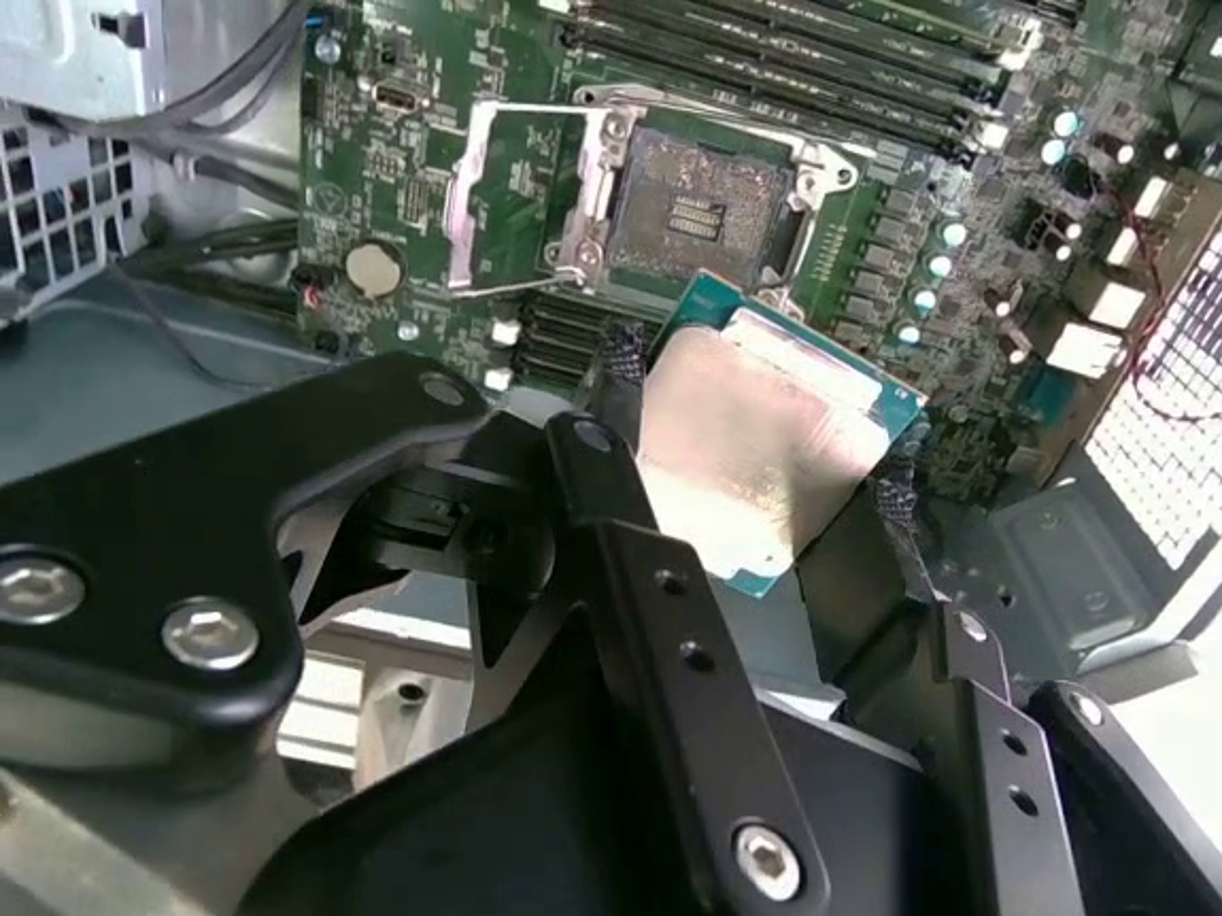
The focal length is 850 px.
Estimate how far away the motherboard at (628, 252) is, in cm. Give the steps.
Physical span ≈ 31.1 cm
Endpoints: (302, 252), (1146, 252)
Span in pixels = 1146 - 302 = 844 px
Distance = focal length · physical span / span in pixels = 850 · 31.1 / 844 = 31.3 cm
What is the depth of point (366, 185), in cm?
30.6
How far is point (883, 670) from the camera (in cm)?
12.4
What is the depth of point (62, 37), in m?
0.21
